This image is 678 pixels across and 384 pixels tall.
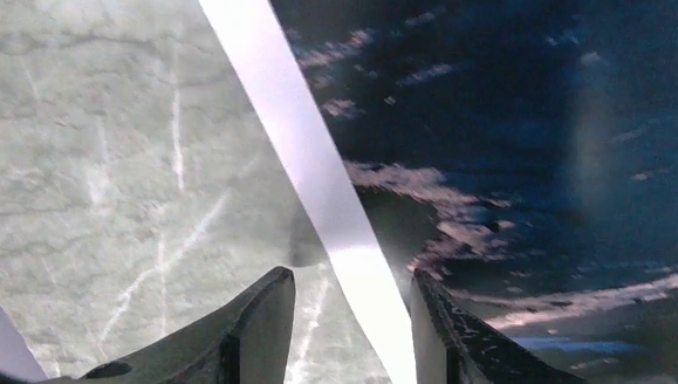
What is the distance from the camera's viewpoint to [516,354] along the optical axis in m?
0.082

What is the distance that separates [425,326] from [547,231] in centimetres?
4.2

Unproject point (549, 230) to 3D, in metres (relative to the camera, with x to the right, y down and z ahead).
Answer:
(0.055, 0.010, 0.128)

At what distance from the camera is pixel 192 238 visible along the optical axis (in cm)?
16.0

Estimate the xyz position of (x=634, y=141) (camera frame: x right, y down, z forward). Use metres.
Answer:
(0.068, -0.012, 0.112)

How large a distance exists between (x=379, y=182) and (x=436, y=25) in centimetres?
4.2

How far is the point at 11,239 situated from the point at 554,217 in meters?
0.175

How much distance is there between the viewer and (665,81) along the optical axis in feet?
0.343

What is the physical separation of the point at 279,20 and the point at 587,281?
0.105 m

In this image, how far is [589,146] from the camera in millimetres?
115

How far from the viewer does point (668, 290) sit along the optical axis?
0.130 m

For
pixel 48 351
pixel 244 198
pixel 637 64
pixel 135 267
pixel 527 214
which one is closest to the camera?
pixel 637 64

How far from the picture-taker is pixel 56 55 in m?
0.138

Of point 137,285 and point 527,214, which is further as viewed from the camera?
point 137,285

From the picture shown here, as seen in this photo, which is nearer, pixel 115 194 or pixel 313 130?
pixel 313 130

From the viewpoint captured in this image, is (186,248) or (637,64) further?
(186,248)

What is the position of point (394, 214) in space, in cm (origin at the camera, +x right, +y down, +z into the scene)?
(1.5, 0.6, 13.7)

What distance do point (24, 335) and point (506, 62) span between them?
20.5cm

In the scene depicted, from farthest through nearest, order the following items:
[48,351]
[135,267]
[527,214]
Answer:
[48,351], [135,267], [527,214]

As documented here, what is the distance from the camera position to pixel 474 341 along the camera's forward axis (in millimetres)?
88

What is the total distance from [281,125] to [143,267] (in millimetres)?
76

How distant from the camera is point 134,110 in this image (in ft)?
0.465

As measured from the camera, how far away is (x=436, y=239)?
0.137 meters
